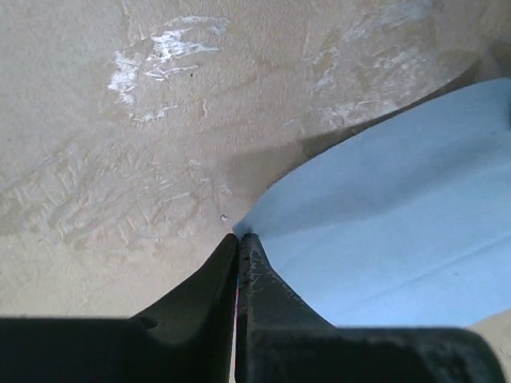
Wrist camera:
To be level with the cloth at (x=431, y=220), the gripper must still advance 18 mm.
Relative to the end effector, the cloth at (x=431, y=220) falls on the right.
